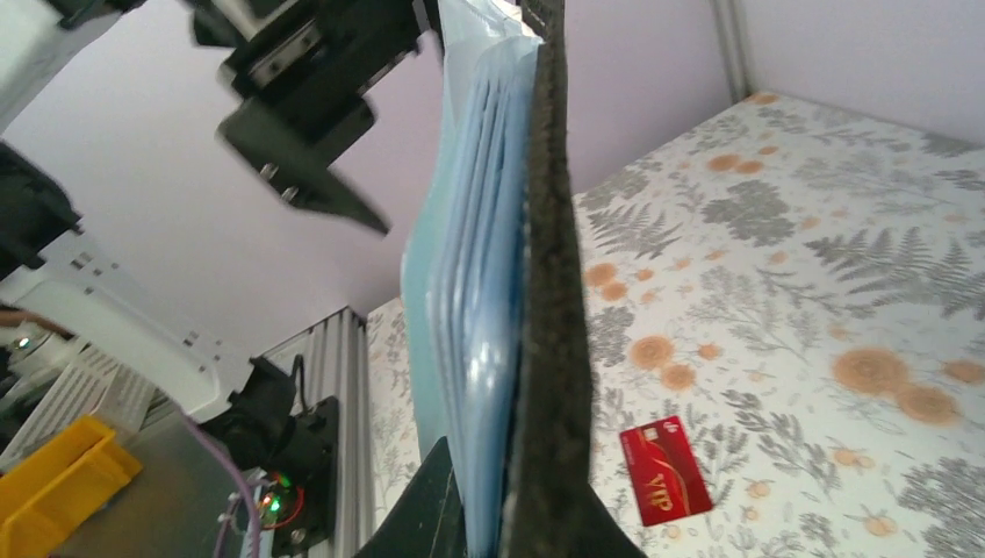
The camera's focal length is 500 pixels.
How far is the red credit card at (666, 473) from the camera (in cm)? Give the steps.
Real size ≈ 7.9 cm
Endpoints: (653, 423), (678, 518)
Size in pixels = √((678 − 653)² + (518 − 423)²) = 98 px
Distance = focal length × real size ÷ size in pixels = 500 × 7.9 ÷ 98 = 40.3 cm
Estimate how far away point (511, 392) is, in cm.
7.0
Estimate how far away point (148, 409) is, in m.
0.884
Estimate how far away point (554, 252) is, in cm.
7.3
